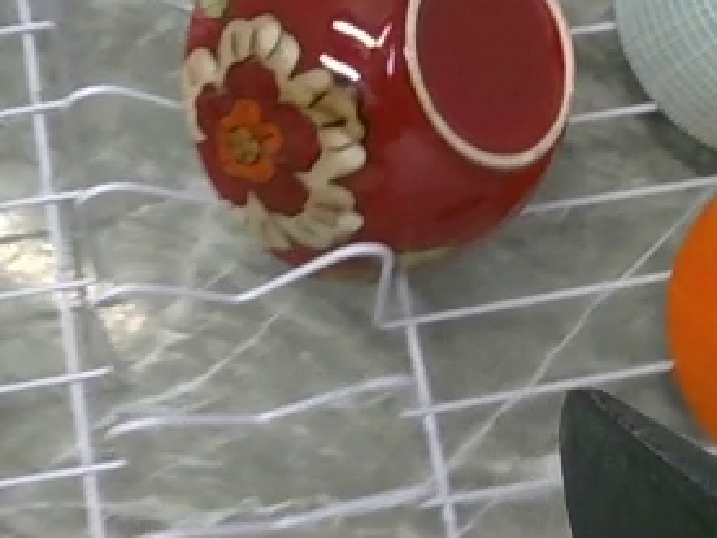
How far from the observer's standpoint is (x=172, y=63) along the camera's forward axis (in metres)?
0.367

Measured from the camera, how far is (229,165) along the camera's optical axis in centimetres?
27.5

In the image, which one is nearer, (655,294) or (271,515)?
(271,515)

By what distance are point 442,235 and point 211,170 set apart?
66 millimetres

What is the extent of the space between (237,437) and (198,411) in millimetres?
16

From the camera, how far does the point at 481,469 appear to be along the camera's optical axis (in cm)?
35.4

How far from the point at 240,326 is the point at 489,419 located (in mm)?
92

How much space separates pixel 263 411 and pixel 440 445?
6.2 centimetres

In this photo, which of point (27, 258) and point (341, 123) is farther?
point (27, 258)

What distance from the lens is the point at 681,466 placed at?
0.362ft

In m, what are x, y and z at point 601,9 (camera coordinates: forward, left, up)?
(0.389, -0.091, 0.097)

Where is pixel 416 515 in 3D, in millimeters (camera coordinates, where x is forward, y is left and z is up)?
(349, -20, -84)

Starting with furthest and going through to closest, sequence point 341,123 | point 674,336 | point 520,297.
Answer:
point 520,297, point 674,336, point 341,123

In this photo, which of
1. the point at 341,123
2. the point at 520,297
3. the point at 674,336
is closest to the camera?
the point at 341,123

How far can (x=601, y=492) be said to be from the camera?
0.432 feet

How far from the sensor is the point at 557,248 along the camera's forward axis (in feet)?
1.219

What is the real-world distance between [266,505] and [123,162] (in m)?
0.129

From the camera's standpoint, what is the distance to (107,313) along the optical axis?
34.9cm

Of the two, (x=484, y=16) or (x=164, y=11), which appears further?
(x=164, y=11)

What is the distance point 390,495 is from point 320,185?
13.2 centimetres

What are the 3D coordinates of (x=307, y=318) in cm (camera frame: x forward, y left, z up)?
(35.6, 1.8, -1.7)

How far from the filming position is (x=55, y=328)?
346mm

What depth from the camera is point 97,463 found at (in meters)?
0.339
